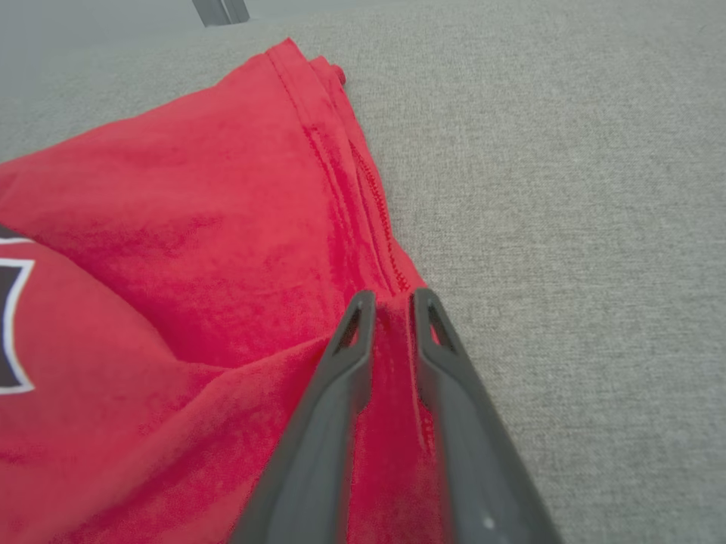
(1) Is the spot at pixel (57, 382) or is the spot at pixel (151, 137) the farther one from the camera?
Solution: The spot at pixel (151, 137).
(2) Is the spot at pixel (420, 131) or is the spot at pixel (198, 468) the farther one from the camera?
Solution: The spot at pixel (420, 131).
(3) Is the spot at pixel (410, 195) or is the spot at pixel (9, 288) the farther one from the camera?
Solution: The spot at pixel (410, 195).
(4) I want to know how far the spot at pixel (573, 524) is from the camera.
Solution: 10.0 centimetres.
